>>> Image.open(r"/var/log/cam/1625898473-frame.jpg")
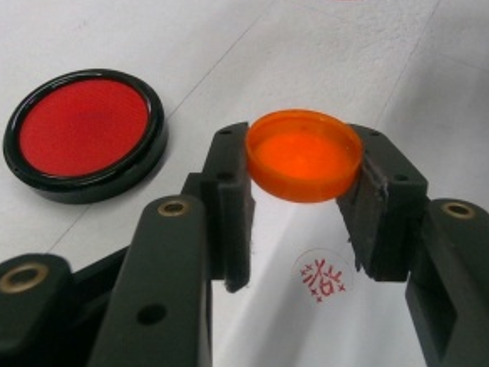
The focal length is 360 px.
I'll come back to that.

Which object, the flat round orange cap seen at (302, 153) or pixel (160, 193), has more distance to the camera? pixel (160, 193)
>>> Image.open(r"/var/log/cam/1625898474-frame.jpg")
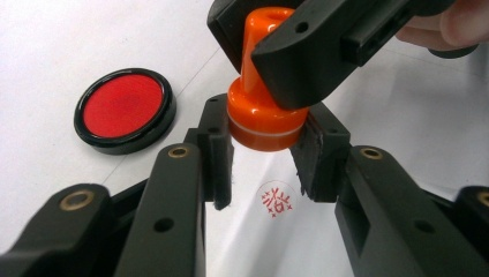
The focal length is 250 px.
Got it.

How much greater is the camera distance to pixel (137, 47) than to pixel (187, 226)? 17.1 centimetres
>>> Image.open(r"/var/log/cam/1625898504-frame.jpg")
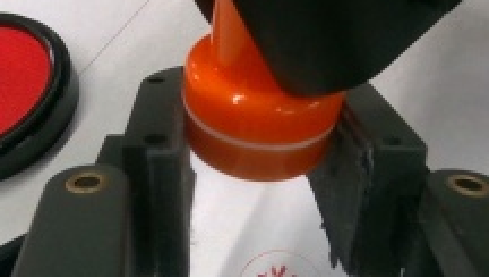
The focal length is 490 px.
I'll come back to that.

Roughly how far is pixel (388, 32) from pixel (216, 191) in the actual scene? 8.4 centimetres
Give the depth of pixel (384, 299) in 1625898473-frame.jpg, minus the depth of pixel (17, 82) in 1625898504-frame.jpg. -2.7 centimetres
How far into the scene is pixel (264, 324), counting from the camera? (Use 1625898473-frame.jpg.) 13.2 centimetres
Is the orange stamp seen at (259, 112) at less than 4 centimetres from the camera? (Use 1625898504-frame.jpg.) nope
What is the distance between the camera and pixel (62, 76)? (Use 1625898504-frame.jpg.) 16.2 centimetres
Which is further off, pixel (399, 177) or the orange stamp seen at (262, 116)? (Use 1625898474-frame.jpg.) the orange stamp seen at (262, 116)
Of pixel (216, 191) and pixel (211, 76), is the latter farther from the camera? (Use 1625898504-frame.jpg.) nope
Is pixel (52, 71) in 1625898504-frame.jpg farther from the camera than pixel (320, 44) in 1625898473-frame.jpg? nope
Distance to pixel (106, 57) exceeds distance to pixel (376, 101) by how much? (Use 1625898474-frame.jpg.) 4.5 centimetres
